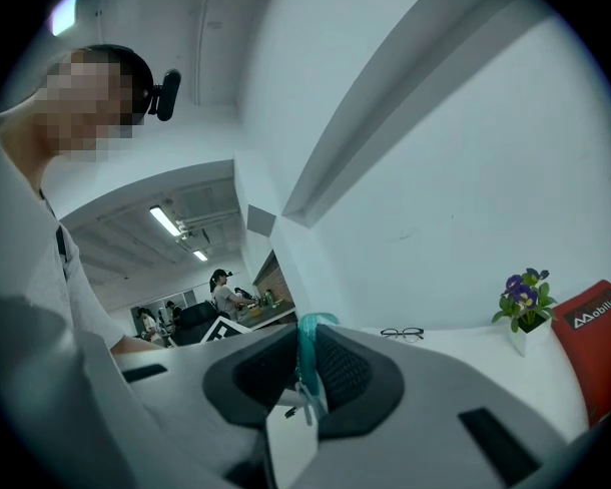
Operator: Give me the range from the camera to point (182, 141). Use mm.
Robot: About 1005 mm
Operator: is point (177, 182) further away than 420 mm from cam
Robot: Yep
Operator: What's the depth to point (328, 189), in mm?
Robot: About 777 mm
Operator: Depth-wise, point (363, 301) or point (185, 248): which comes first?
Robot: Point (363, 301)
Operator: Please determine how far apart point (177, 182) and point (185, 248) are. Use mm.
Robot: About 3609 mm
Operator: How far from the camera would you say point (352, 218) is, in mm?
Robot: About 690 mm
